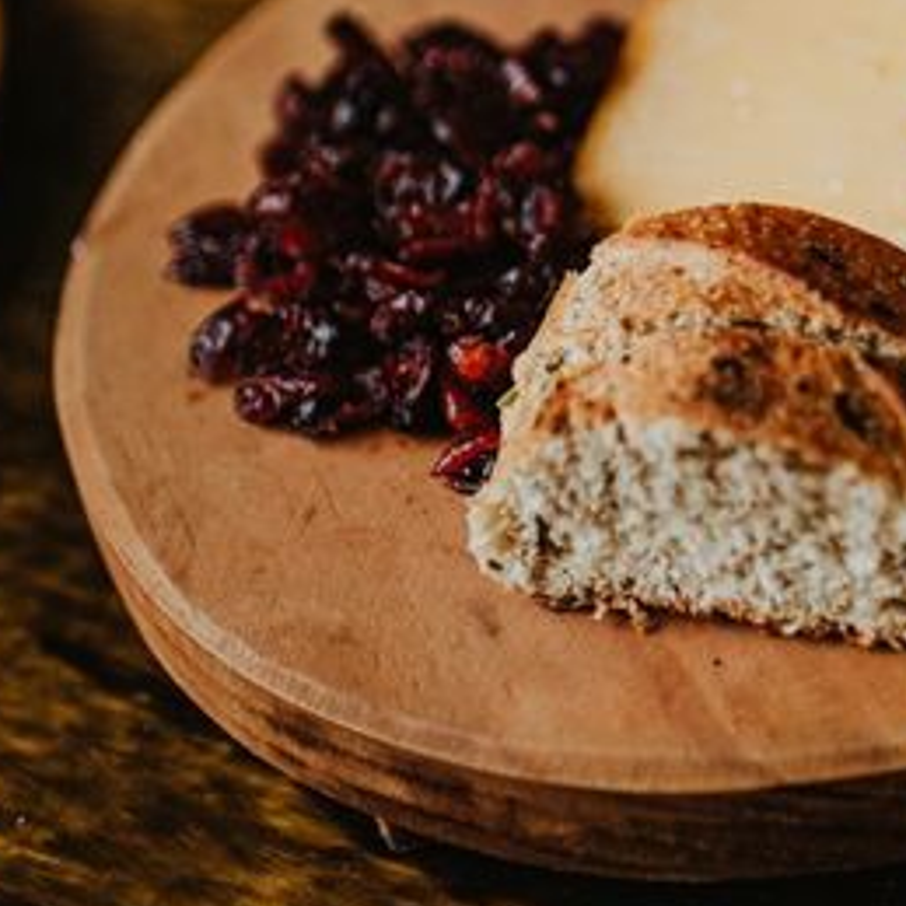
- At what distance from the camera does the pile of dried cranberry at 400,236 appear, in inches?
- Depth: 23.5 inches.
